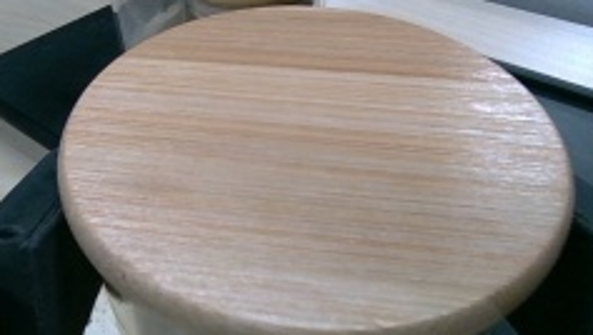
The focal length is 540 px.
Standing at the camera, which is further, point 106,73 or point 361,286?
point 106,73

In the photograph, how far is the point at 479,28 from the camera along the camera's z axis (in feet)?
1.286

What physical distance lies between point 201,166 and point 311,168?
0.046 ft

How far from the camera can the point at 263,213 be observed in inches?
2.55

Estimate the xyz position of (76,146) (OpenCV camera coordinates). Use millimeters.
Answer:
(-30, -3, 71)

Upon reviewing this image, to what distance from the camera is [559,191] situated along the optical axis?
71 mm

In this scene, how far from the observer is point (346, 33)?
94mm

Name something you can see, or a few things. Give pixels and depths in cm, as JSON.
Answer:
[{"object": "wooden lid", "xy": [316, 173], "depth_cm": 7.0}]

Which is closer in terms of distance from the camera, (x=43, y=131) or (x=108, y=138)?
(x=108, y=138)

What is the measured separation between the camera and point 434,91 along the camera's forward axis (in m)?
0.084

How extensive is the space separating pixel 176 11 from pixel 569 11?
1916mm

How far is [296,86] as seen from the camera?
8.3 cm

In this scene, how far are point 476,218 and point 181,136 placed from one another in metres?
0.039

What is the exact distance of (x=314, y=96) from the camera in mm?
82

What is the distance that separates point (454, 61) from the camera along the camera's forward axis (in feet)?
0.297

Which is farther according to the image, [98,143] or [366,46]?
[366,46]

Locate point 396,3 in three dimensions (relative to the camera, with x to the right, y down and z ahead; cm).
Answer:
(7.5, -12.5, 41.8)
